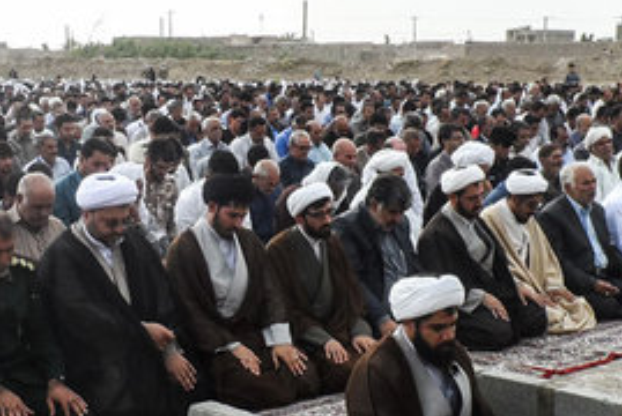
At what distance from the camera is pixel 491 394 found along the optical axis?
5.00m

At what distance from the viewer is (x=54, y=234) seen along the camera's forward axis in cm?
664

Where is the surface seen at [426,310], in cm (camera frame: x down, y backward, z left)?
(38, -427, -43)

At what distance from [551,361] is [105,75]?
45913mm

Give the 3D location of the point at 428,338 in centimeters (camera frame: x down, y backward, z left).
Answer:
(50, -433, -45)

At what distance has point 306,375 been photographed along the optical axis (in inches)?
245

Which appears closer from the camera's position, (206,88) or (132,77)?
(206,88)

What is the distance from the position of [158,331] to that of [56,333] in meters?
0.52

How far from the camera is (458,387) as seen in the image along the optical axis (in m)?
4.50

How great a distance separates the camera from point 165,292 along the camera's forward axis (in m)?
6.02

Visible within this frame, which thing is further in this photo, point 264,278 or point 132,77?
point 132,77

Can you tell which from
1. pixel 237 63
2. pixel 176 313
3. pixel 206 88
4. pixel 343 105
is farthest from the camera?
pixel 237 63

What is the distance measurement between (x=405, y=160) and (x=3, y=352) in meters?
4.76

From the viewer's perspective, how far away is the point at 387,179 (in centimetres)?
710

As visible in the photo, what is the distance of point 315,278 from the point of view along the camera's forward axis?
660 centimetres

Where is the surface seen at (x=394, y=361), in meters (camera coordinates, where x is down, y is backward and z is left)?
(0.59, -4.37, -0.32)

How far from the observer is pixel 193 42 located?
192 feet

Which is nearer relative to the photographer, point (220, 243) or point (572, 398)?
point (572, 398)

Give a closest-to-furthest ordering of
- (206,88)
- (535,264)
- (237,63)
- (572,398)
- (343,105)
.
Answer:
(572,398), (535,264), (343,105), (206,88), (237,63)

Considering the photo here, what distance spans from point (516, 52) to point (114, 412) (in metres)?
39.4

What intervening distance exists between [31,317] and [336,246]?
195cm

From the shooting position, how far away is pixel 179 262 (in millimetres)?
6162

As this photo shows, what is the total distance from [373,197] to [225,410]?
263 centimetres
